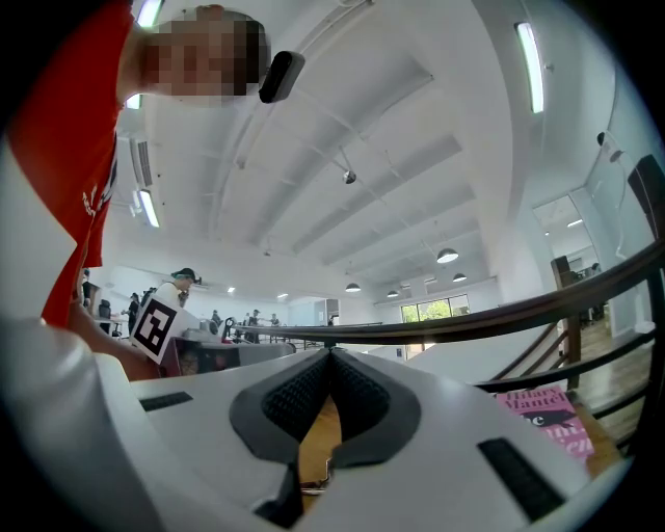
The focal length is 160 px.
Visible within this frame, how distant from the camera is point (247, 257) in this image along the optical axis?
178.02 inches

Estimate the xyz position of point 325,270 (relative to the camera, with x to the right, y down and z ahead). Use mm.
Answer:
(-269, 162, 5906)

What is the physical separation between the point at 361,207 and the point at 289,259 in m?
3.006

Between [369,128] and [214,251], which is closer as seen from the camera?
[369,128]

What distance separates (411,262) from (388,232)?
225.8 centimetres

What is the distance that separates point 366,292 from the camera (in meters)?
6.563

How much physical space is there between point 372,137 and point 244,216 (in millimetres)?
3292

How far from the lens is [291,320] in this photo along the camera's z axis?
5.560 m

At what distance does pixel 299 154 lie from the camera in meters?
2.292

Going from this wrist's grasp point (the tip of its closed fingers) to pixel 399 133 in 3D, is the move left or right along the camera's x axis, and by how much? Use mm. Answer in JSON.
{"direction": "right", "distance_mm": 1095}

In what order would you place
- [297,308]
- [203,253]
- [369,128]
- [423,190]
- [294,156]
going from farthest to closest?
[297,308], [203,253], [423,190], [294,156], [369,128]

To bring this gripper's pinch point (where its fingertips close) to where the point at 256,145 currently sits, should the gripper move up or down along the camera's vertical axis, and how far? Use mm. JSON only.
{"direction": "up", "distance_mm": 1819}

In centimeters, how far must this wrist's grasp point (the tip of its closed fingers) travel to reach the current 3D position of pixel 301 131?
281.4

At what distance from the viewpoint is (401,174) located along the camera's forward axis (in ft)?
9.126

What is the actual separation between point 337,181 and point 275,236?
2628 mm

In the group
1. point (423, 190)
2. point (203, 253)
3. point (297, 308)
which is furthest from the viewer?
point (297, 308)

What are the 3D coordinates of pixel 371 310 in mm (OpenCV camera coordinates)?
(1624, 1843, 6372)

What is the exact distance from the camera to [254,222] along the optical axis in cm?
381.3

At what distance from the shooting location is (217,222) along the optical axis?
3.156m

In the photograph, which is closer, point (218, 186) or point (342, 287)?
point (218, 186)

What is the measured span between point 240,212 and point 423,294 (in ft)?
23.078

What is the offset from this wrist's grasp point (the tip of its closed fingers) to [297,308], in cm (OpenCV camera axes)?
(-131.0, 151.0, 559.0)

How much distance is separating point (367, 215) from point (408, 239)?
1820 mm

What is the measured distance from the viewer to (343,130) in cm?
195.3

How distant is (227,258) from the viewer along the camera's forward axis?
417.7 cm

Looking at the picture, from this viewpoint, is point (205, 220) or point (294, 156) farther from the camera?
point (205, 220)

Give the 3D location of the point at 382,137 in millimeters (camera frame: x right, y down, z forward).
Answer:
(819, -2110, 2082)
